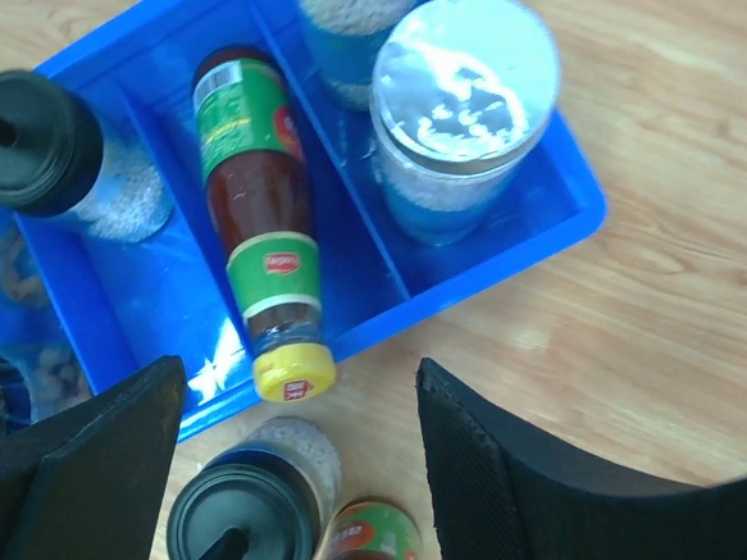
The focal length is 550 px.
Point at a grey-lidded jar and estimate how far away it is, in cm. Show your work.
Position in the image: (55, 164)
Edges: (14, 211), (81, 100)
Size in the image = √((81 - 14)² + (211 - 100)²) = 130 px
True size ≈ 5.8 cm
Depth = focal length · true size / size in the image = 550 · 5.8 / 130 = 24.5 cm
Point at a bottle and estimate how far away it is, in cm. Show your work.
Position in the image: (251, 151)
Edges: (217, 233), (312, 214)
Size in the image = √((312 - 217)² + (233 - 214)²) = 97 px
True size ≈ 4.3 cm
Depth = focal length · true size / size in the image = 550 · 4.3 / 97 = 24.4 cm
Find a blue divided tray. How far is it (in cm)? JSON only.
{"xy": [139, 294], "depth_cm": 34.5}
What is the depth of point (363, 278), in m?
0.327
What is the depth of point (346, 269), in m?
0.328
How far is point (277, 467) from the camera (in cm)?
23.2
